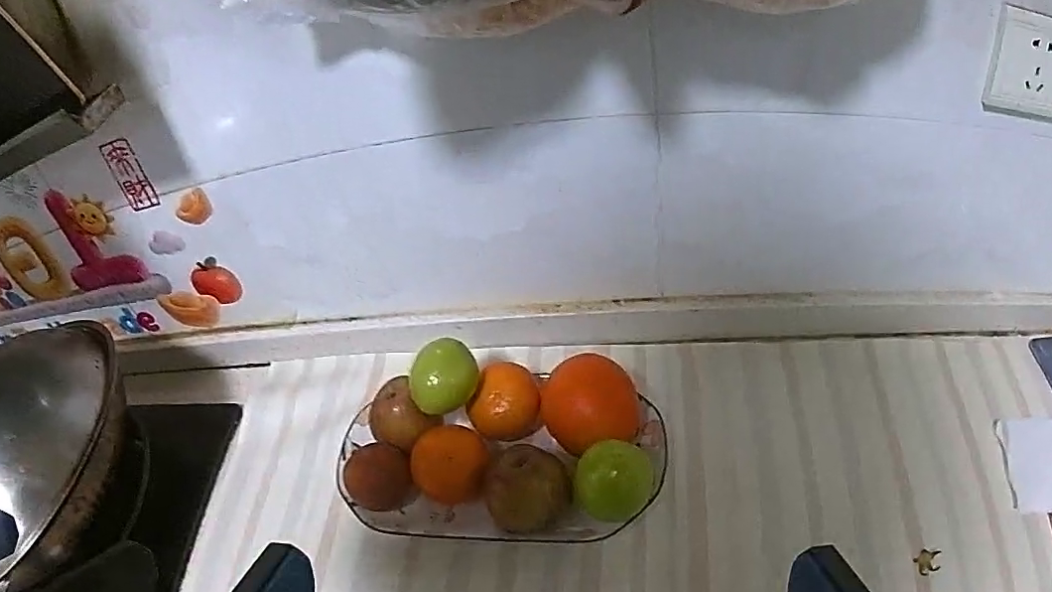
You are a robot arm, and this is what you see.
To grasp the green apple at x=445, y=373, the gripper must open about 5.7 centimetres.
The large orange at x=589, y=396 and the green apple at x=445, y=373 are 11.1 centimetres apart.
